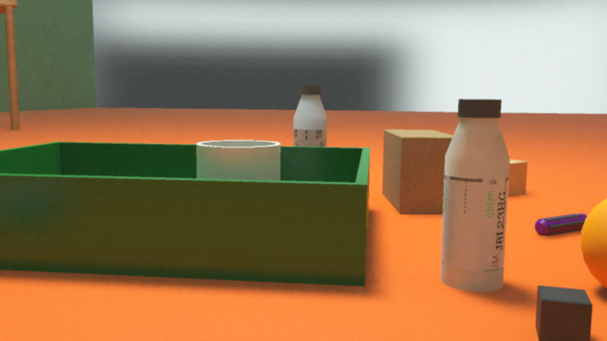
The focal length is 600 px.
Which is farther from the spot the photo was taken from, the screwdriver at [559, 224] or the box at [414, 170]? The box
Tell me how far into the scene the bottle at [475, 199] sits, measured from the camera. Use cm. Around 41.7 cm
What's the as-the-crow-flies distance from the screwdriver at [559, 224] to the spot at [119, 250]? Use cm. Around 41.9 cm
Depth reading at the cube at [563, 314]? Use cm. Around 33.1 cm
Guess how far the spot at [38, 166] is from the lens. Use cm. Around 71.1 cm
